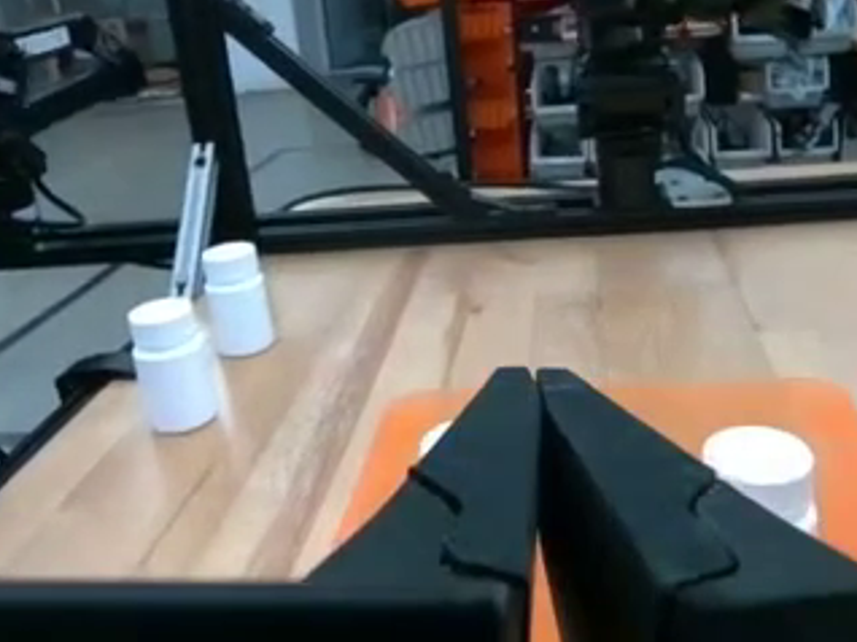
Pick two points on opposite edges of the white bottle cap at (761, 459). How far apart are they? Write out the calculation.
Physical size ~ 3.7 cm
Edges: (718, 432), (811, 491)
Size in the image = sqrt((811 - 718)**2 + (491 - 432)**2) = 110 px
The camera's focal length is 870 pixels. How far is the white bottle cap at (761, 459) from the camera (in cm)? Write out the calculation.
Distance from the camera = focal length * physical size / size in the image = 870 * 3.7 / 110 = 29.3 cm
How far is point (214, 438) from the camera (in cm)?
49.3
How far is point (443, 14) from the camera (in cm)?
252.6
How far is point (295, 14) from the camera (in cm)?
484.6
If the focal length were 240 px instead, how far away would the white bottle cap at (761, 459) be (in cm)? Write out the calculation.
Distance from the camera = focal length * physical size / size in the image = 240 * 3.7 / 110 = 8.1 cm
